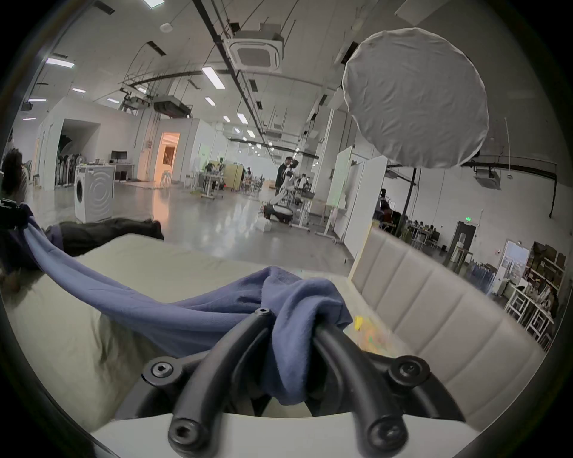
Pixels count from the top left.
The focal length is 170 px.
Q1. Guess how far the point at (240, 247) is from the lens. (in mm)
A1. 2246 mm.

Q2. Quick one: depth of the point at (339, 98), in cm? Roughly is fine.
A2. 334 cm.

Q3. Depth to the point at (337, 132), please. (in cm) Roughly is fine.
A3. 515 cm.

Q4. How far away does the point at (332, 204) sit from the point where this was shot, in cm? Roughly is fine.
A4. 386 cm.

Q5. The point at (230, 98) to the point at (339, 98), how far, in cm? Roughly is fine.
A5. 474 cm.

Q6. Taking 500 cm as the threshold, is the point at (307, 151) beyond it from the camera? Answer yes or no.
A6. Yes.

